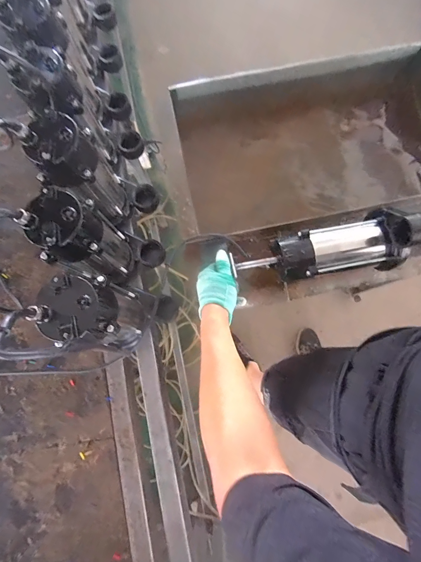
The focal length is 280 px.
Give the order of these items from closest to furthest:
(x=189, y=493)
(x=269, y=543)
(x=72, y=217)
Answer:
(x=269, y=543), (x=72, y=217), (x=189, y=493)

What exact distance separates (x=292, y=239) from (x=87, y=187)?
0.38m

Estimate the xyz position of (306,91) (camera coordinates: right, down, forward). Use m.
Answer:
(0.263, -0.517, 0.762)

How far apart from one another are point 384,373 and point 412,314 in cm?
111.3

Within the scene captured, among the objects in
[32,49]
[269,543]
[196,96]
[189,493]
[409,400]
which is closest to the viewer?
[269,543]

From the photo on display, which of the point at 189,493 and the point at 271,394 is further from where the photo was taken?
the point at 189,493

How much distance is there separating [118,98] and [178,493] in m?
0.83

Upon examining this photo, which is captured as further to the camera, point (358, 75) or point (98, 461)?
point (358, 75)

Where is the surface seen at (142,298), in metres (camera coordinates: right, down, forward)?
(-0.134, 0.034, 0.553)

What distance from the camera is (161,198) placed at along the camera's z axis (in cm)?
134.9

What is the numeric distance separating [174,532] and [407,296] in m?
1.31

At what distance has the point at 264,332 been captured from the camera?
4.428 ft

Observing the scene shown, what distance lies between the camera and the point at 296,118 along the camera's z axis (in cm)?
78.9

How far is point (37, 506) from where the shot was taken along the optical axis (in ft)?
1.69

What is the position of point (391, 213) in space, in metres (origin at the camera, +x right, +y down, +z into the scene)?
(0.331, -0.123, 0.510)

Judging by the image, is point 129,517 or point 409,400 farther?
point 129,517

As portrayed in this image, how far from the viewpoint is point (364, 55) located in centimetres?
71.5

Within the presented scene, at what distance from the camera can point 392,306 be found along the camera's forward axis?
1304mm

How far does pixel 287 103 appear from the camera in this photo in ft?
2.52

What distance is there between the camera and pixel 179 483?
0.53m

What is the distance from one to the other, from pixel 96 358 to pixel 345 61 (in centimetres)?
93.7

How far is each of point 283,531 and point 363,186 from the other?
781 millimetres

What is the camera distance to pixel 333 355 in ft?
1.96
